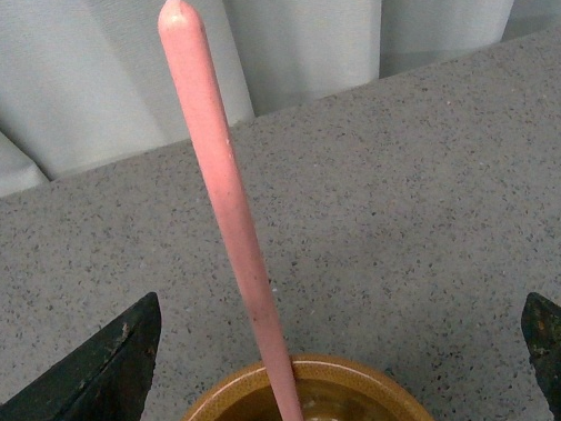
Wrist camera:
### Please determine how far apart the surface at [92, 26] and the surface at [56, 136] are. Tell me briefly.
The estimated distance from the surface at [56, 136] to the surface at [92, 26] is 0.11 metres.

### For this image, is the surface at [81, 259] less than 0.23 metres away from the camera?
No.

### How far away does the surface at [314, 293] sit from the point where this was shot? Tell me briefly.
In this image, the depth of the surface at [314, 293] is roughly 0.27 metres.

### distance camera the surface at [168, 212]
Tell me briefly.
The surface at [168, 212] has a depth from the camera of 0.31 metres.

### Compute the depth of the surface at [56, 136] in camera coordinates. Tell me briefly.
The z-distance from the camera to the surface at [56, 136] is 0.33 metres.

